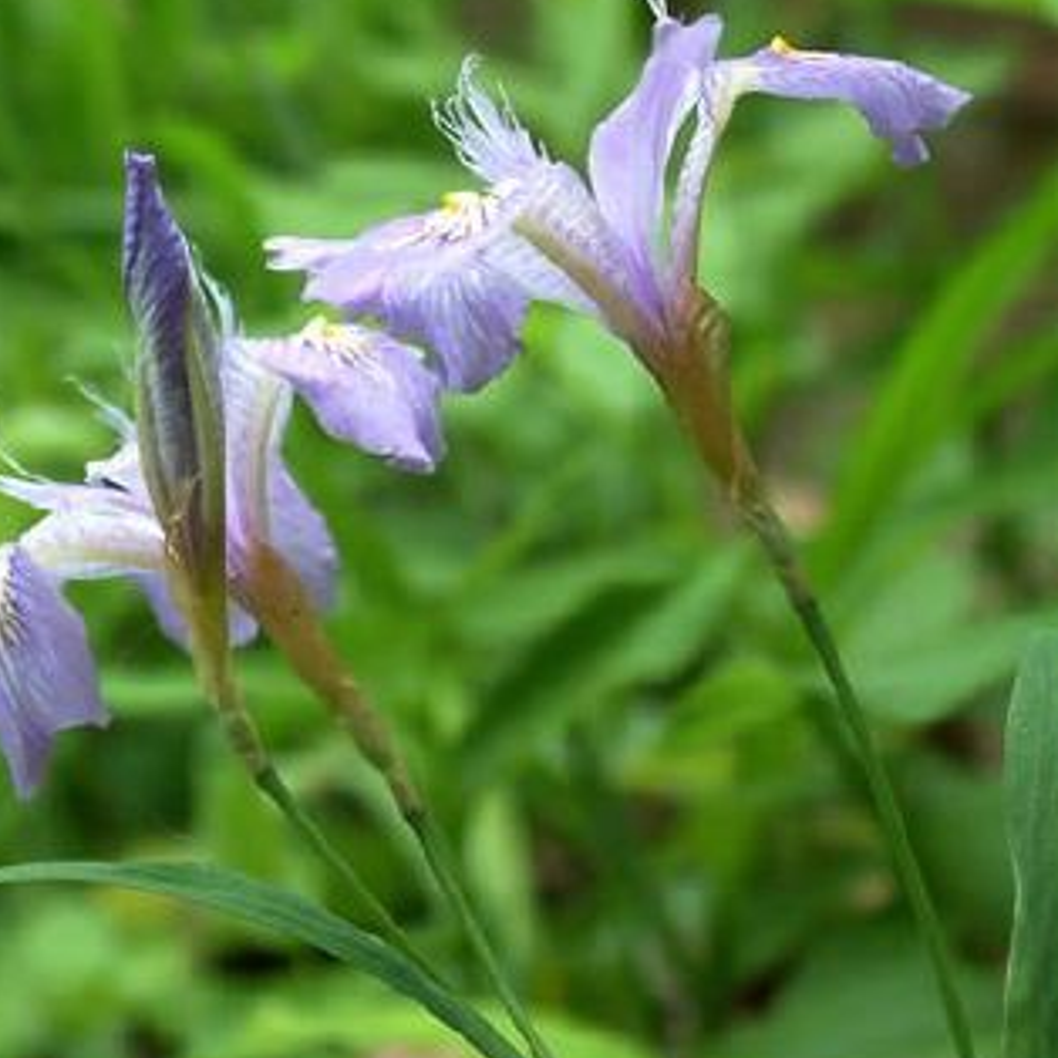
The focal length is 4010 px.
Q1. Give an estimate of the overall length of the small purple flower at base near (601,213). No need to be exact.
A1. 7 cm

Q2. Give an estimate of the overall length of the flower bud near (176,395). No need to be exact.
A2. 5 cm

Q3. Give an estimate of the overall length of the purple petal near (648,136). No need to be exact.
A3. 3 cm

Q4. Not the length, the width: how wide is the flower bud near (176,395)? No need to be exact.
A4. 1 cm

